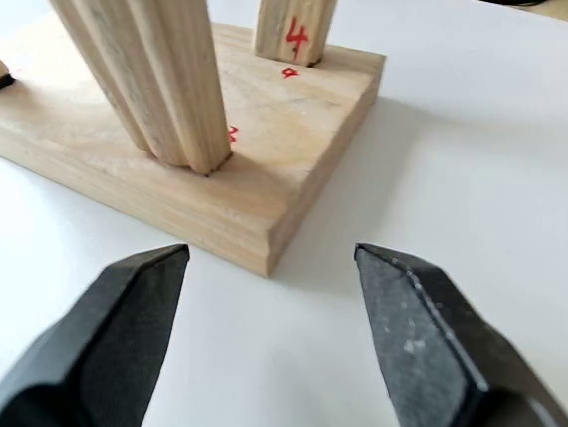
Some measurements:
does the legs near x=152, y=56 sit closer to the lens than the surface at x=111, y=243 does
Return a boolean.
true
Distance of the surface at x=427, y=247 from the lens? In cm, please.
13 cm
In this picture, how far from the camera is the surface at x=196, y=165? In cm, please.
12 cm
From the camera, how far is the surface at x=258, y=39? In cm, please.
19 cm
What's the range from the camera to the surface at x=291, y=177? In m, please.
0.12 m
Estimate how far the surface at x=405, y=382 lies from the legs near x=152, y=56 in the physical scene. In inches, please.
4 in
